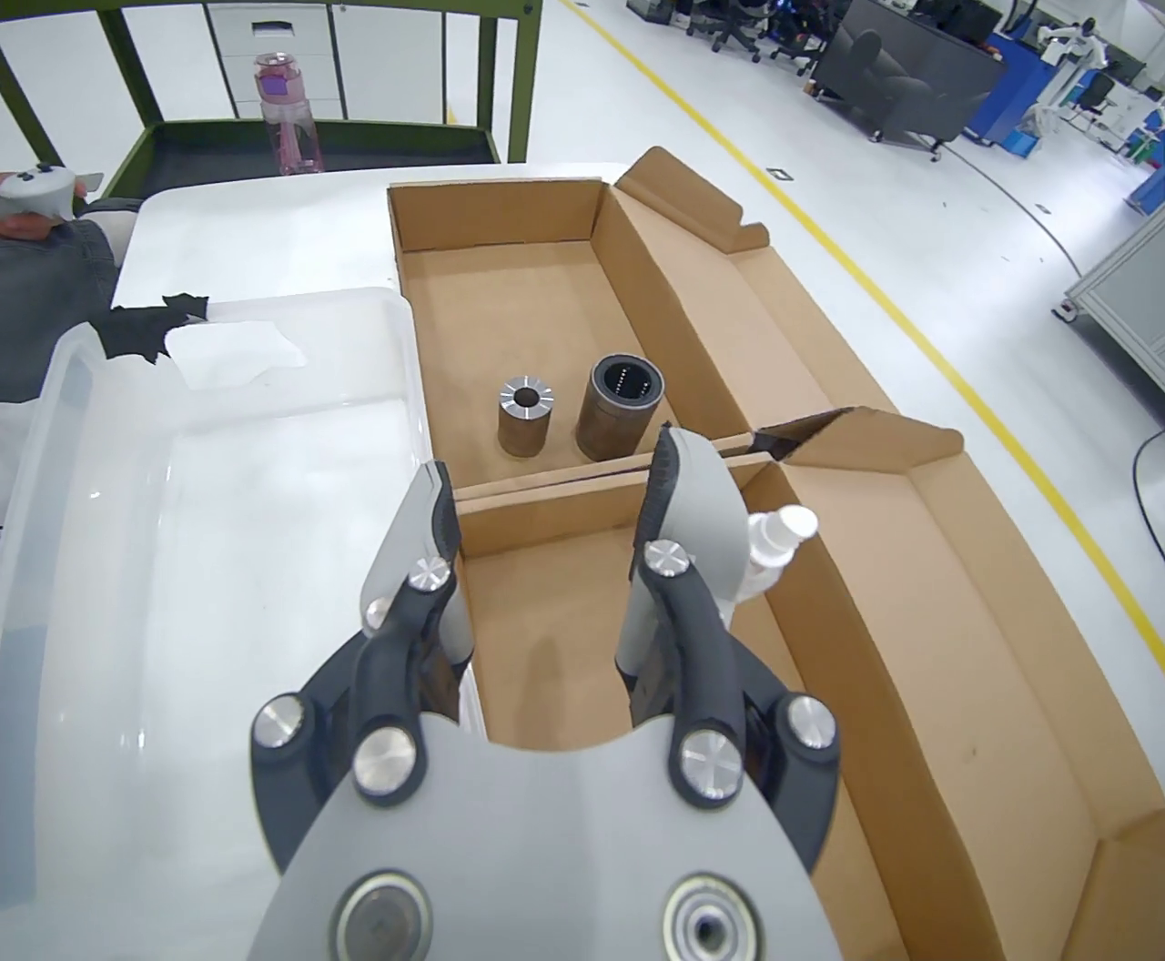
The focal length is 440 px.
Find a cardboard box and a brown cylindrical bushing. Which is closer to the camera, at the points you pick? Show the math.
Cardboard box: pixel (543, 278), depth ≈ 44.5 cm
Brown cylindrical bushing: pixel (616, 435), depth ≈ 31.3 cm
Compare the depths: 31.3 < 44.5
Closer: brown cylindrical bushing
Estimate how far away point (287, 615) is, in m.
0.266
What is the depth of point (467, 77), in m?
2.157
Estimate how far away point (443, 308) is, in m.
0.406
